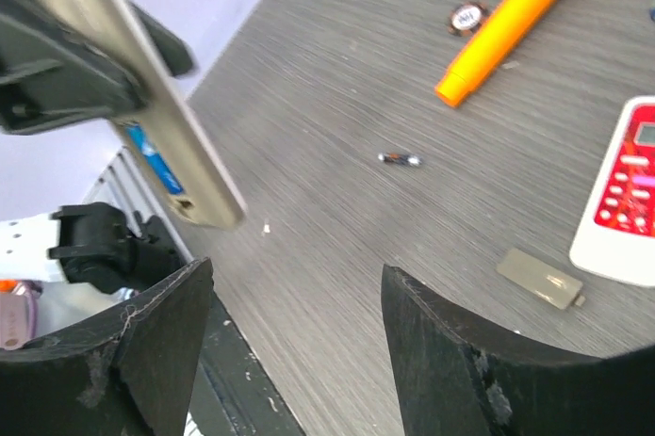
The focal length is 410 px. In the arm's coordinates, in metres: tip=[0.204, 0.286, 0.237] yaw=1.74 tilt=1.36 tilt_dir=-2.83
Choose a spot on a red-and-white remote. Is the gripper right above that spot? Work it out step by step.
Red-and-white remote: at (643, 197)
Spot straight below the gripper: (458, 350)
Error right in the picture ≈ 0.139 m
Error up in the picture ≈ 0.086 m
Picture right, in the arm's axes = (cos(yaw), sin(yaw)) = (cos(1.74), sin(1.74)) = (-0.168, 0.986)
Picture up, in the arm's axes = (-sin(yaw), cos(yaw)) = (-0.986, -0.168)
Move = error right · picture right + error up · picture up = 0.139 · (-0.168, 0.986) + 0.086 · (-0.986, -0.168) = (-0.108, 0.123) m
New position = tip + move = (0.204, 0.286) + (-0.108, 0.123) = (0.096, 0.409) m
Length of the move = √((-0.108)² + 0.123²) = 0.164 m
Lined up (within 0.02 m)? 0.164 ≥ 0.02, so no
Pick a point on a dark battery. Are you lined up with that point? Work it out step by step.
Dark battery: at (399, 159)
Spot straight below the gripper: (458, 350)
Error right in the picture ≈ -0.026 m
Error up in the picture ≈ 0.182 m
Picture right, in the arm's axes = (cos(yaw), sin(yaw)) = (cos(1.74), sin(1.74)) = (-0.168, 0.986)
Picture up, in the arm's axes = (-sin(yaw), cos(yaw)) = (-0.986, -0.168)
Move = error right · picture right + error up · picture up = -0.026 · (-0.168, 0.986) + 0.182 · (-0.986, -0.168) = (-0.175, -0.056) m
New position = tip + move = (0.204, 0.286) + (-0.175, -0.056) = (0.029, 0.230) m
Length of the move = √((-0.175)² + (-0.056)²) = 0.184 m
Lined up (within 0.02 m)? 0.184 ≥ 0.02, so no
